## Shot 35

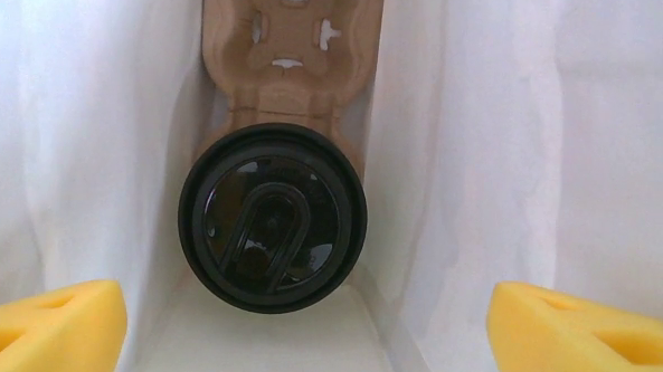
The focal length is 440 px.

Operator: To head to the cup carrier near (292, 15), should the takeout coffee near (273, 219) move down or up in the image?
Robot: Up.
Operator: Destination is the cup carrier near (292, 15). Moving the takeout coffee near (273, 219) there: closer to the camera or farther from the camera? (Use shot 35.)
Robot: Farther.
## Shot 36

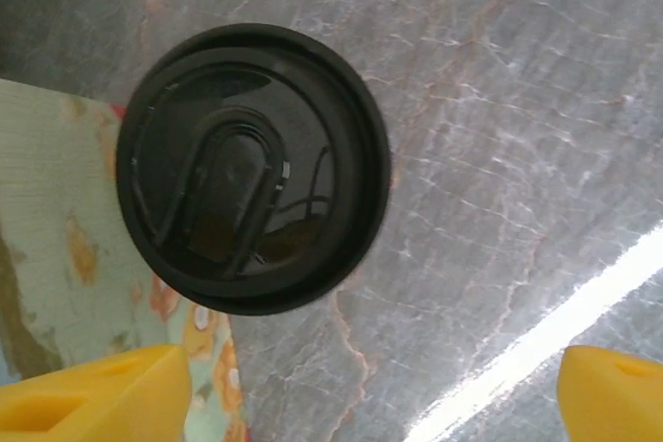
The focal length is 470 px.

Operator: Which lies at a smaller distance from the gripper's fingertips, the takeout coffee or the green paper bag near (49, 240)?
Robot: The takeout coffee.
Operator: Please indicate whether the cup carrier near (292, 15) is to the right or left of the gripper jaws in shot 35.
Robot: Left.
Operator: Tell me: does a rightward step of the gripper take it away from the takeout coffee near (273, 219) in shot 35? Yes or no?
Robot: Yes.
